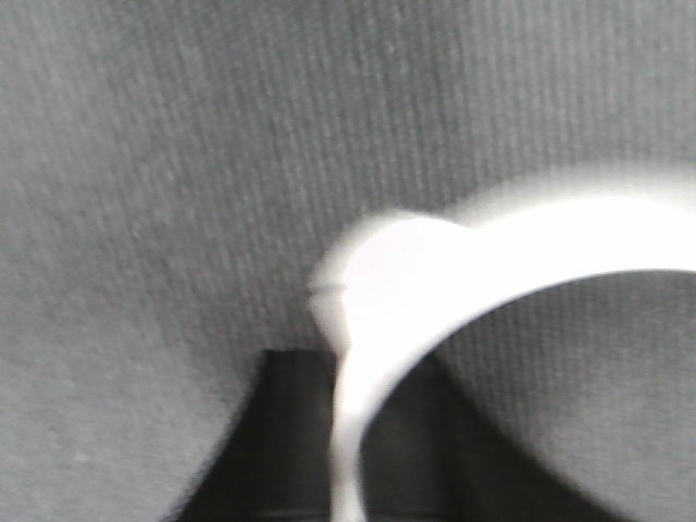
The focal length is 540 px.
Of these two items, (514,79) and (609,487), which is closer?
(514,79)

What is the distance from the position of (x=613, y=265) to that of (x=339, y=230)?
5.5cm

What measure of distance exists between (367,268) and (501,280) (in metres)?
0.025

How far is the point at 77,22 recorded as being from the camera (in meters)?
0.111

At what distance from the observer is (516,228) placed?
9.9 cm

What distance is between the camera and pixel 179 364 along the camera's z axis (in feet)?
0.435

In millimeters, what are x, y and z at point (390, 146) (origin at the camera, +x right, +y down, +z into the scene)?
(9, -20, 113)

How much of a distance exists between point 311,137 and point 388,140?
16 millimetres

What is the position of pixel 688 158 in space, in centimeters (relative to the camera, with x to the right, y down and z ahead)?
(6.8, -1.7, 10.8)

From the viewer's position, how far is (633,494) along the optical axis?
132 mm

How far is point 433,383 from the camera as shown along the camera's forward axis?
94 millimetres

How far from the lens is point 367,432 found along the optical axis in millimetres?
91

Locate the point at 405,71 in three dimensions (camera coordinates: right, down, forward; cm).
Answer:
(1.2, -3.5, 10.8)

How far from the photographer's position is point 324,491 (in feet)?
0.246

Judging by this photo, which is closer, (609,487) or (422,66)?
(422,66)

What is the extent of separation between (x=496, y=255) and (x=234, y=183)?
0.189 feet

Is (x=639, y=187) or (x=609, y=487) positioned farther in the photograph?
(x=609, y=487)

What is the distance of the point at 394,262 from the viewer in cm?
10.0

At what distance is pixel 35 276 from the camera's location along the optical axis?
0.129m

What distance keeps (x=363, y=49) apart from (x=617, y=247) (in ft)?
0.200

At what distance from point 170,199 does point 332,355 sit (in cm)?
5.1
